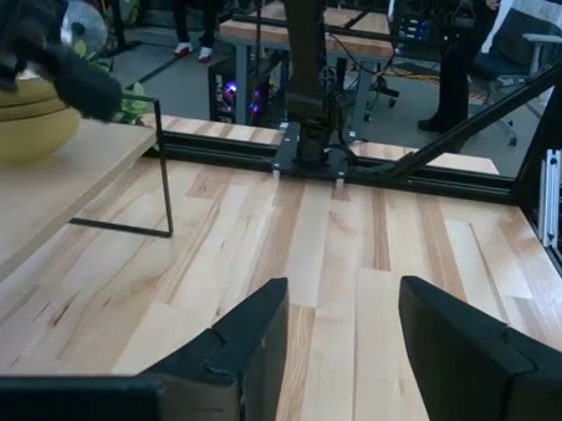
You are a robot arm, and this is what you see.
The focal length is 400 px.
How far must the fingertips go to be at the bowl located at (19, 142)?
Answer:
The separation between the fingertips and the bowl located at (19, 142) measures 33.4 centimetres.
